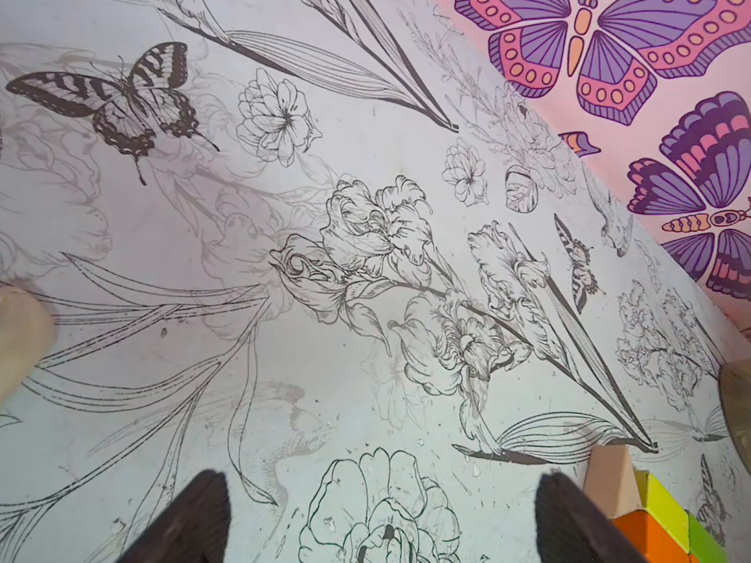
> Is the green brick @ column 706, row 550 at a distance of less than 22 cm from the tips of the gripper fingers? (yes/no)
no
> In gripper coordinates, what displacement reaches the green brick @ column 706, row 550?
25.7 cm to the right, 28.3 cm down and 15.7 cm forward
